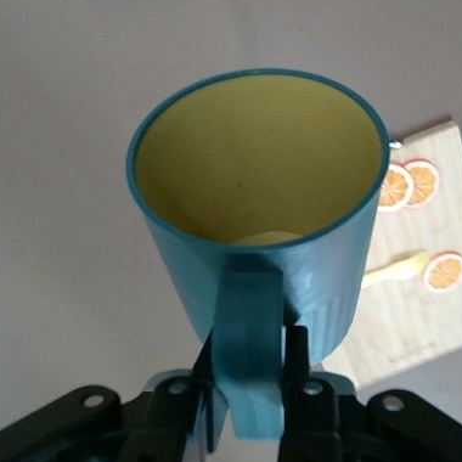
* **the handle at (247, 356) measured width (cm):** 1.7
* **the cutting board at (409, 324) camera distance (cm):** 61.8
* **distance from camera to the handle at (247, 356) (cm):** 11.3
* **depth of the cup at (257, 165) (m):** 0.187
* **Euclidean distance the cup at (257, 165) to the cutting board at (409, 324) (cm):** 49.9
